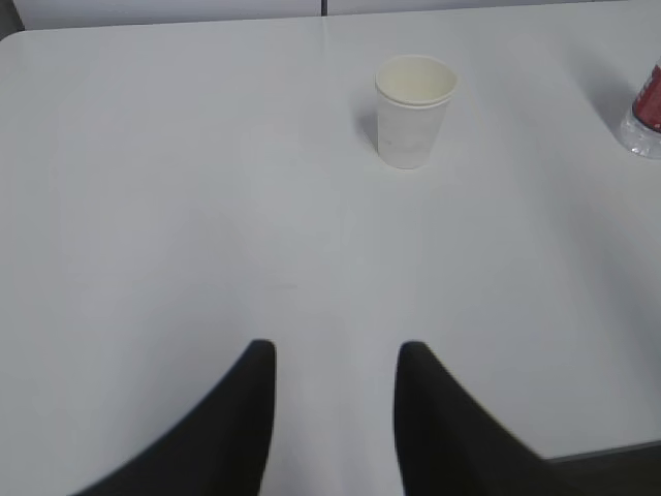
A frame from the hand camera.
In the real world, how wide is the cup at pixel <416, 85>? 2.4 inches.
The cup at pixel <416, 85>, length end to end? 4.1 inches.
